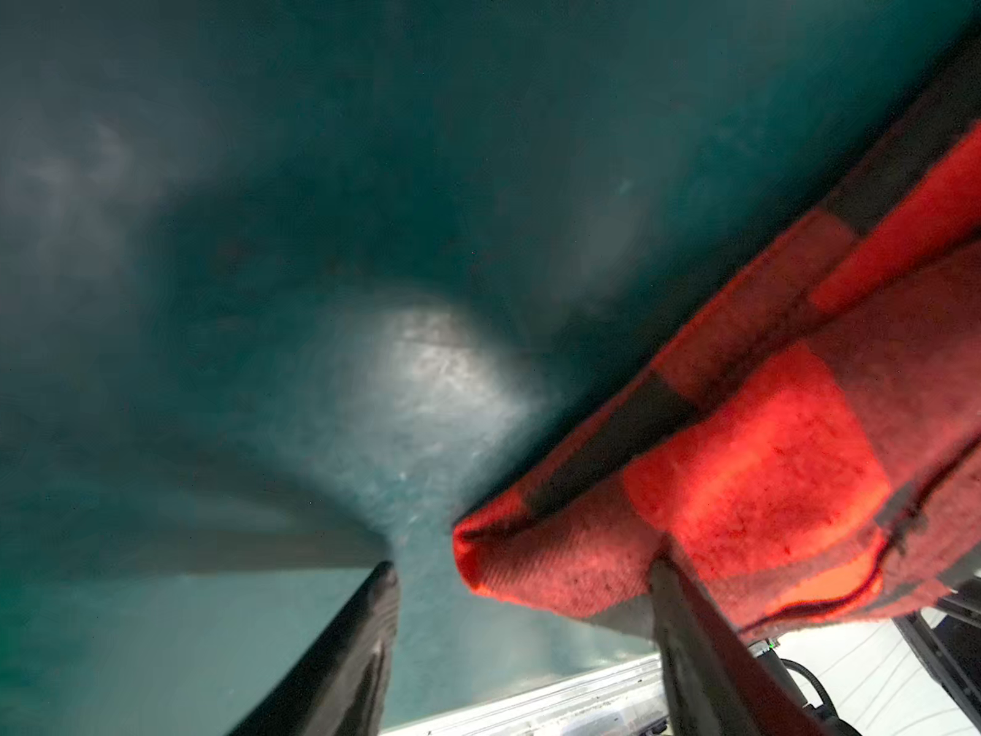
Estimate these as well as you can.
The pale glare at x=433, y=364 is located 0.059 m from the end effector's fingertips.
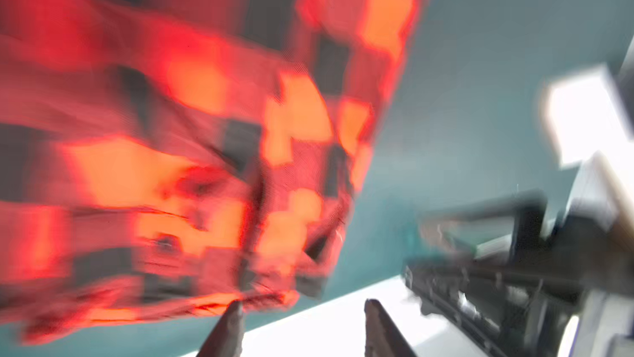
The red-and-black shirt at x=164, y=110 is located 0.125 m from the end effector's fingertips.
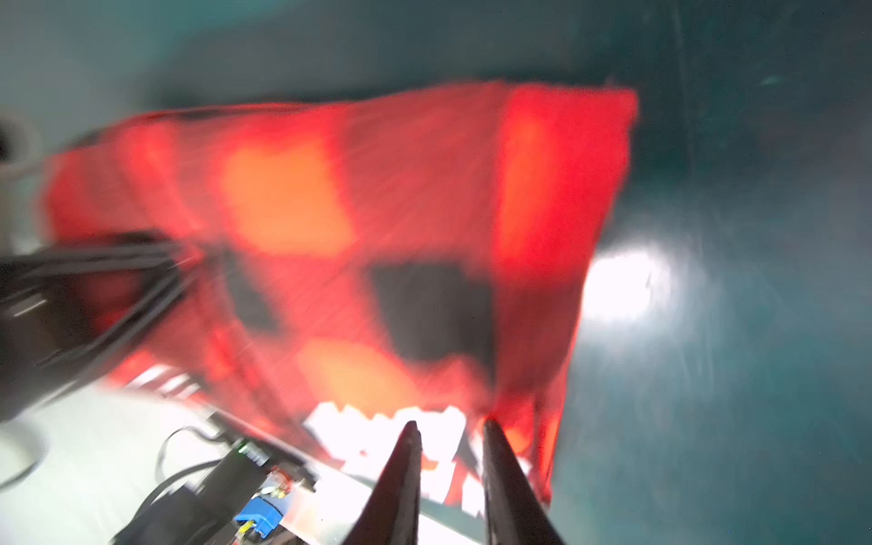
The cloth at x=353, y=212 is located 0.074 m from the end effector's fingertips.
